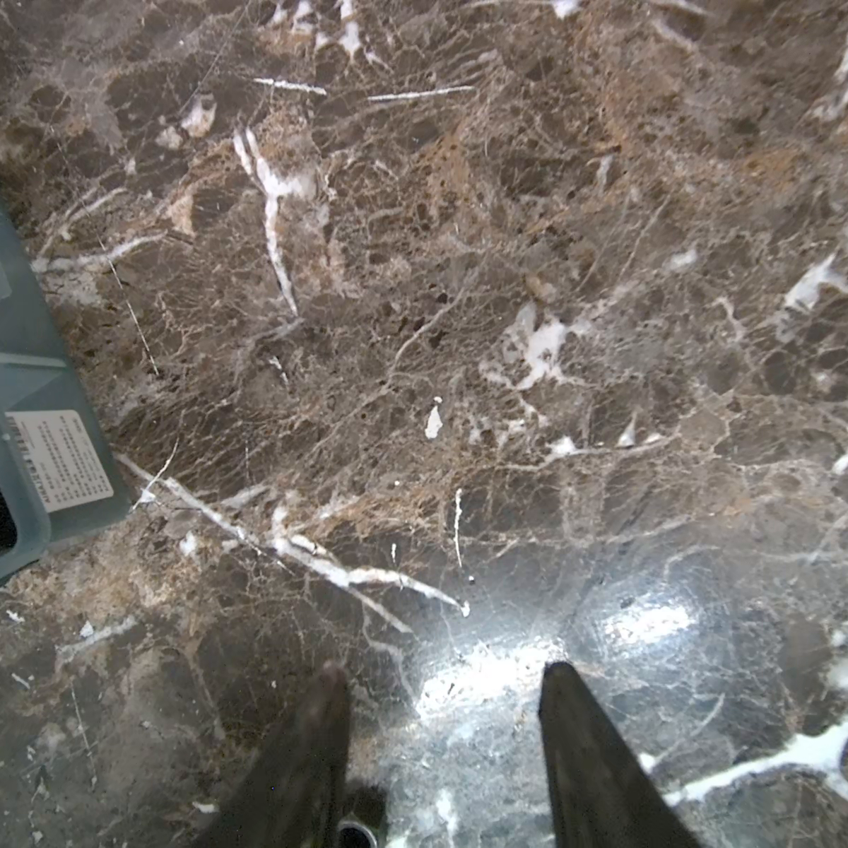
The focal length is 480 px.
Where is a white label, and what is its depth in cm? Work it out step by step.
Location: (72, 481)
Edge pixels: (41, 411), (81, 504)
Apparent span = √((81 - 41)² + (504 - 411)²) = 101 px
True span ≈ 3.4 cm
Depth = focal length × true span / apparent span = 480 × 3.4 / 101 = 16.2 cm
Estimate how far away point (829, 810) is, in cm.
16.6
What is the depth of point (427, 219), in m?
0.178
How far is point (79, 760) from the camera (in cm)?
20.9
